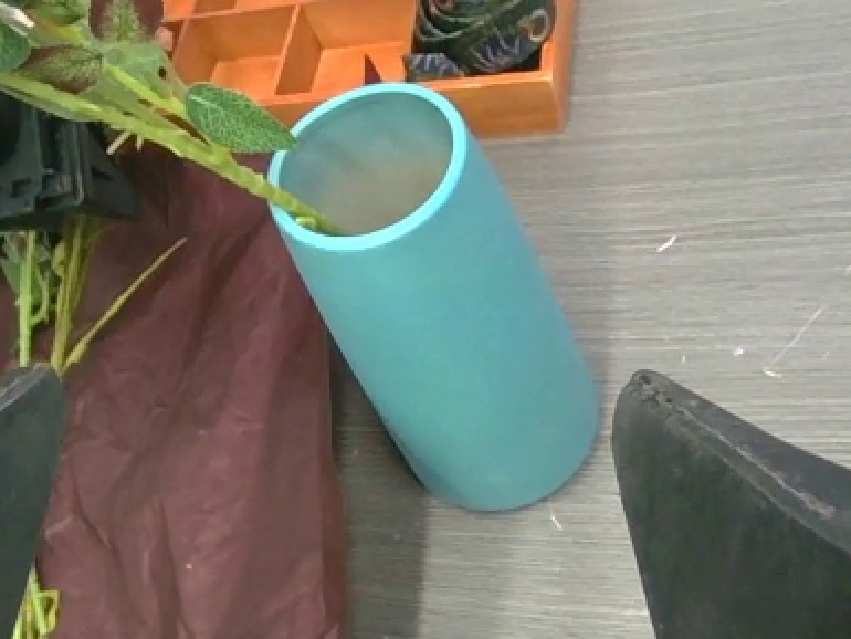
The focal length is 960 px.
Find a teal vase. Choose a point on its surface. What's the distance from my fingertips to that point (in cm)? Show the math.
Where the fingertips would meet: pixel (329, 392), depth ≈ 14.9 cm
Teal vase: pixel (427, 284), depth ≈ 31.1 cm
Ahead = object depth - fingertip depth = 31.1 - 14.9 = 16.2 cm
Right of the fingertips ≈ 2.9 cm
Down from the fingertips ≈ -1.5 cm
Distance = √(ahead² + right² + down²) = √(16.2² + 2.9² + (-1.5)²) = 16.5 cm
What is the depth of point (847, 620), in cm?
8.0
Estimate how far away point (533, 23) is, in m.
0.53
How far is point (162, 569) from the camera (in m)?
0.48
